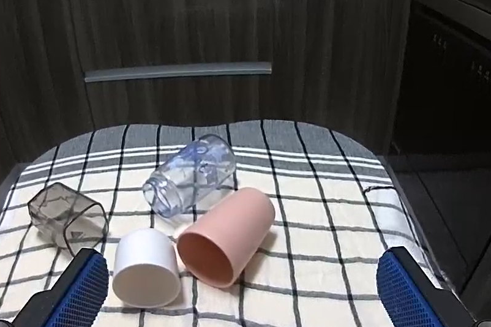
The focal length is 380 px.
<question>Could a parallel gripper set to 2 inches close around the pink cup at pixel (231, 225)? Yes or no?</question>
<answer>no</answer>
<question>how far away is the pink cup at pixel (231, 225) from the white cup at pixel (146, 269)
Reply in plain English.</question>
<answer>Approximately 3.9 inches.</answer>
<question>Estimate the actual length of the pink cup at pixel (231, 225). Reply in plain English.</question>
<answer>About 4.8 inches, I think.</answer>
